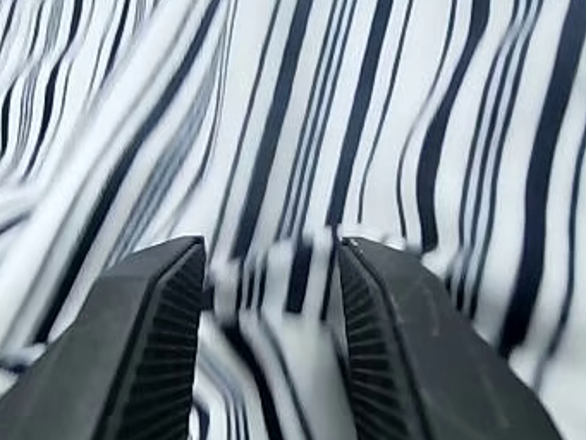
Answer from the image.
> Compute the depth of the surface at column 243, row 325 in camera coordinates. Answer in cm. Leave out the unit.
11.1
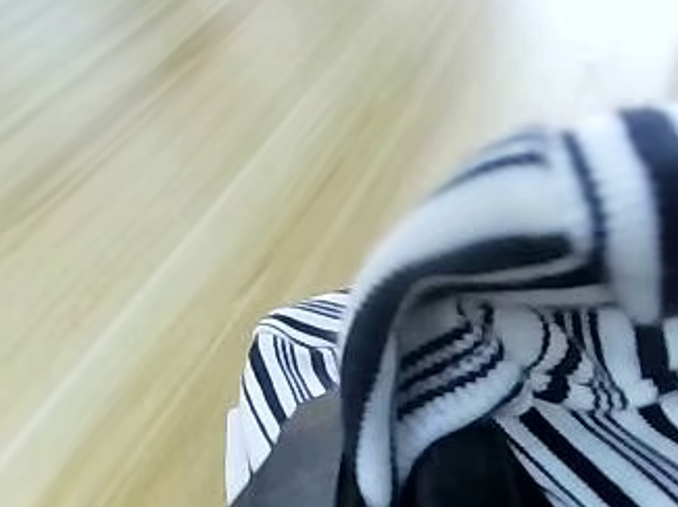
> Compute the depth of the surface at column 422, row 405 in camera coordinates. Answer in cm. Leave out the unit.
7.1
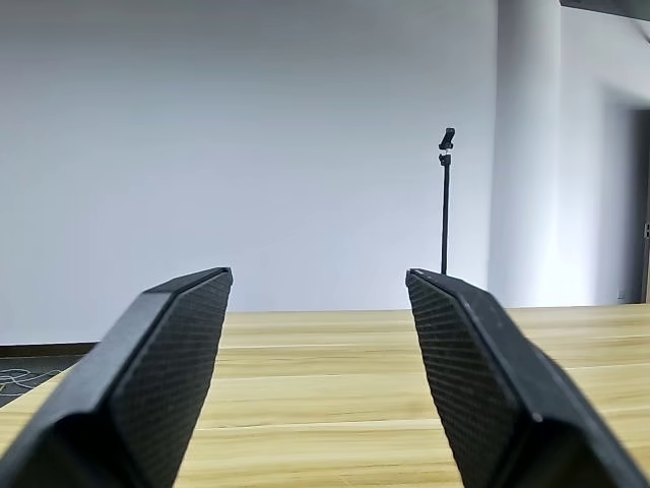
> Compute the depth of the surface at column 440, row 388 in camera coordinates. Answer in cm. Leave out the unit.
8.0
